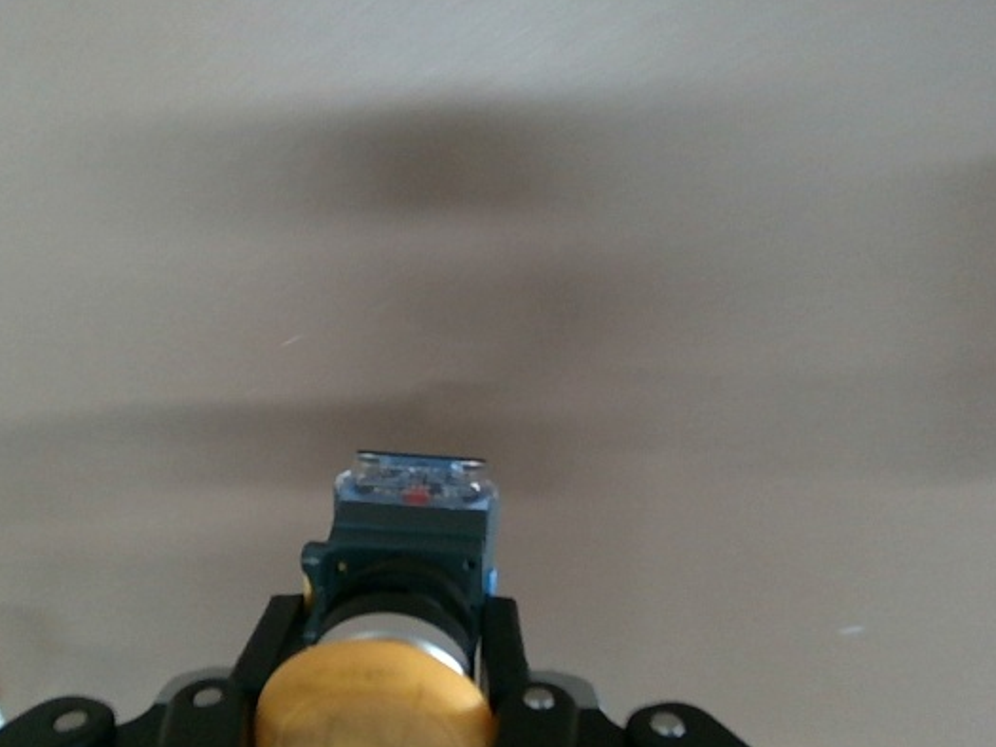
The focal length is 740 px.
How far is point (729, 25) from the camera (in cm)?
20.8
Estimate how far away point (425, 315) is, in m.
0.241
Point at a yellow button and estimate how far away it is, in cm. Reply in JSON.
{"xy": [370, 732], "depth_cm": 11.1}
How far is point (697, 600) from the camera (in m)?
0.277
